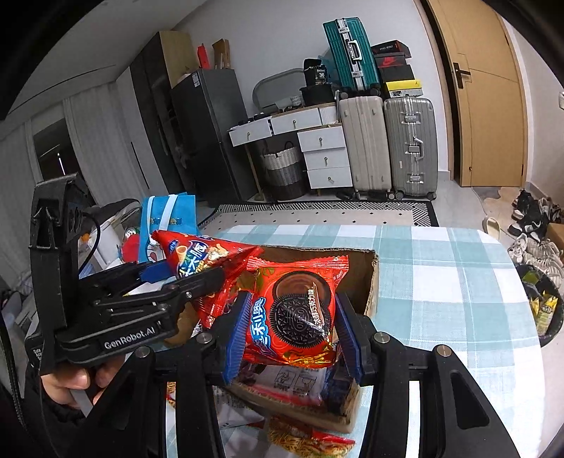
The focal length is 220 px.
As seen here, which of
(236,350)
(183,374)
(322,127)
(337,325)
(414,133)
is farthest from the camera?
(322,127)

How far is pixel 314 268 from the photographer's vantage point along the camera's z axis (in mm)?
129

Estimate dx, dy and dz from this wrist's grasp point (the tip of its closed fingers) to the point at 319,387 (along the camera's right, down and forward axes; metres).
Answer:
(0.024, 0.095, 0.037)

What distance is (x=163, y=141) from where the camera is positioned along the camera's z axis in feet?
8.15

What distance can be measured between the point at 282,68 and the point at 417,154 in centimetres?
175.0

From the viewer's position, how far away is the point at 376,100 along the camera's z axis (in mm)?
1407

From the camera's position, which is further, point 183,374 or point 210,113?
point 210,113

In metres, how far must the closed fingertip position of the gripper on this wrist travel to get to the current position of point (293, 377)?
0.10

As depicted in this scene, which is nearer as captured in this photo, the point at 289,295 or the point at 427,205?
the point at 289,295

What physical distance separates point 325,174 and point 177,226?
1.68 meters

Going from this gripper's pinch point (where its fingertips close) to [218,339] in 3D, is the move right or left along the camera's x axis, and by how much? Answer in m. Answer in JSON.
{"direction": "left", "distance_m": 0.031}

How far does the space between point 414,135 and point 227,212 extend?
2088 mm

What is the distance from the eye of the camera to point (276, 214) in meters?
2.08

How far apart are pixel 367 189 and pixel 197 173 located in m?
2.01

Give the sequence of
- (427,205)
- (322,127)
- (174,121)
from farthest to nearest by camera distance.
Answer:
(174,121) > (322,127) > (427,205)

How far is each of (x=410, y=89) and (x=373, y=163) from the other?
0.82 m

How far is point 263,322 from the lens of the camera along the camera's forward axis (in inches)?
4.19

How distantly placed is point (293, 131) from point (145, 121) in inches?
93.57

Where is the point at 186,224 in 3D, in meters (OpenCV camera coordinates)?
(-0.316, -0.060, 0.595)

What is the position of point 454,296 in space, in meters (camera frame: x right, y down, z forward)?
(0.249, 0.080, 0.257)

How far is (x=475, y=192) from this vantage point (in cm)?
149.0

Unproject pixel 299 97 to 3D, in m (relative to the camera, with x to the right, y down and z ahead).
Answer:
(0.077, -1.529, 1.883)

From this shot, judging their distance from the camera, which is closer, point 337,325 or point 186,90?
point 337,325

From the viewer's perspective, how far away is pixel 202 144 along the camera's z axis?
2.15 meters

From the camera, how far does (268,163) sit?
6.887 ft

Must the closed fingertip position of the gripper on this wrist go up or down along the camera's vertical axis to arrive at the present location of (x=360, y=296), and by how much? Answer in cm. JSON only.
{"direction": "down", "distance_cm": 3.0}

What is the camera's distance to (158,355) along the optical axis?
66 mm
